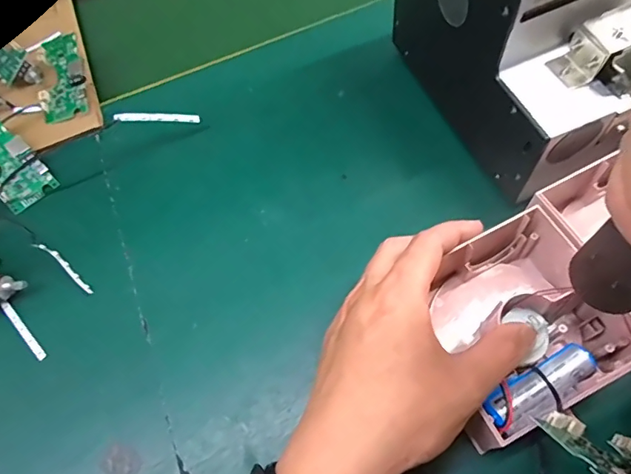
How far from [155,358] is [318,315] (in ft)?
0.366

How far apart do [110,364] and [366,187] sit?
21.8 centimetres

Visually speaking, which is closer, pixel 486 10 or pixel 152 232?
pixel 486 10

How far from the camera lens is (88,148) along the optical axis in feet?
1.285

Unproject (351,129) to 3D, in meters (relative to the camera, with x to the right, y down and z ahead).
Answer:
(0.029, -0.086, 0.378)

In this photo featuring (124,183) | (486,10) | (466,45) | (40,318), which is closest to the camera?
(486,10)

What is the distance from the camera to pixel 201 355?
0.307m

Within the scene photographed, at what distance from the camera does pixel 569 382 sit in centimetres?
25.8

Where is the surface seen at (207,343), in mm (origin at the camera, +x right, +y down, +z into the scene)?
(-72, 70, 311)

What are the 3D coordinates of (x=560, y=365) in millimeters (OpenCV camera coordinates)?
(135, 71, 259)

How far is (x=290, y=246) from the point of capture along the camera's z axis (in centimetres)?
33.9

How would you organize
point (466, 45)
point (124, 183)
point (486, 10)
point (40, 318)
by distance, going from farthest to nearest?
point (124, 183) → point (40, 318) → point (466, 45) → point (486, 10)

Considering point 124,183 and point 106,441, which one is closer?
point 106,441

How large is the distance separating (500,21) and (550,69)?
5.1cm

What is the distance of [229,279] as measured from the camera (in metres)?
0.329

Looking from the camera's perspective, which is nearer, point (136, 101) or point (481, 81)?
point (481, 81)

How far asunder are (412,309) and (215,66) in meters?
0.303

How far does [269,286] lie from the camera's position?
1.069 ft

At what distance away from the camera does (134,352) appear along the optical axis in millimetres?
315

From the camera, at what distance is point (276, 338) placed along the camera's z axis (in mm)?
312

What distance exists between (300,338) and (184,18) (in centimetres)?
38.3

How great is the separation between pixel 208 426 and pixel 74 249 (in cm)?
16.5

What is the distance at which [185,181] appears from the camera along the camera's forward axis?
368 millimetres
